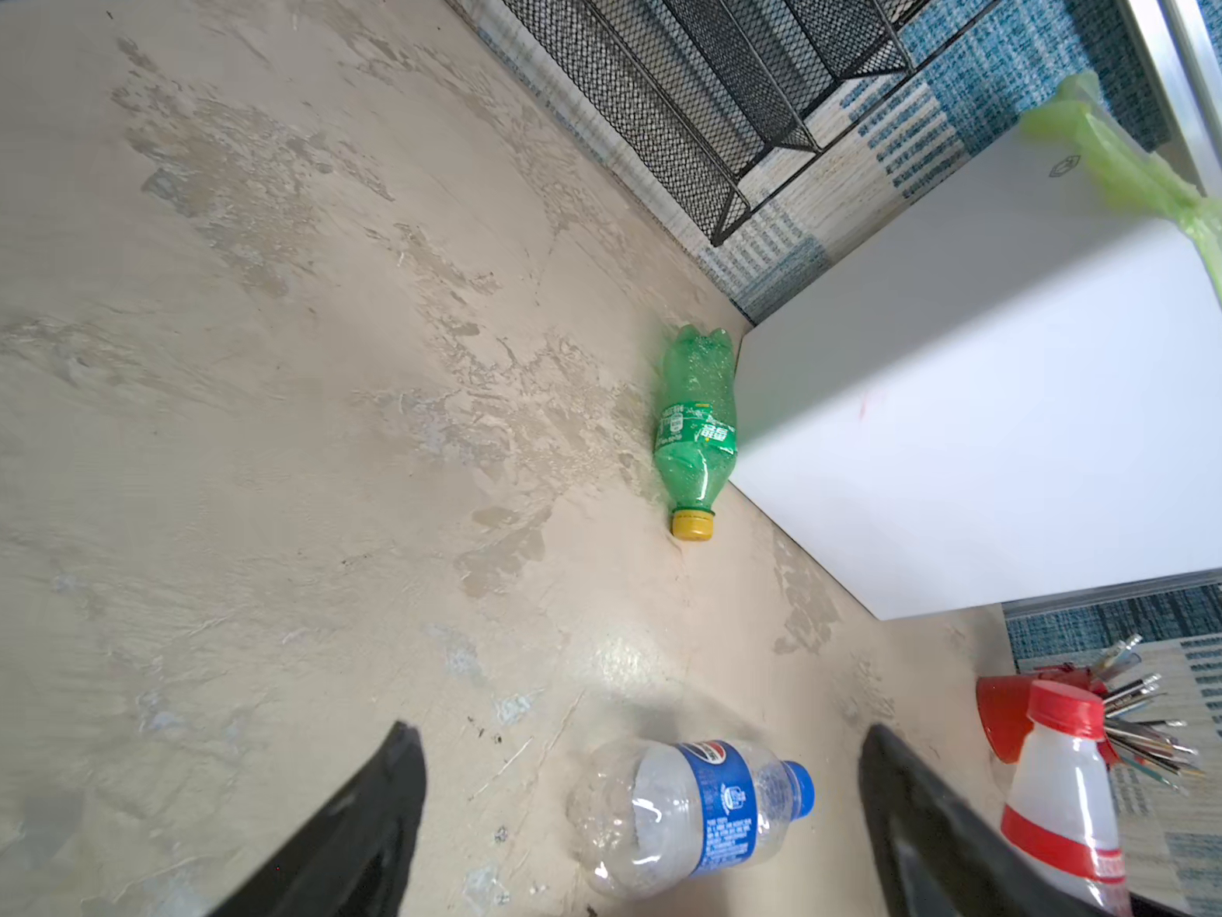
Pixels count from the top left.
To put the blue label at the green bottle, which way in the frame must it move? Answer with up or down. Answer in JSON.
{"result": "up"}
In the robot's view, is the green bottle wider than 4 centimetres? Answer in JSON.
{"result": true}
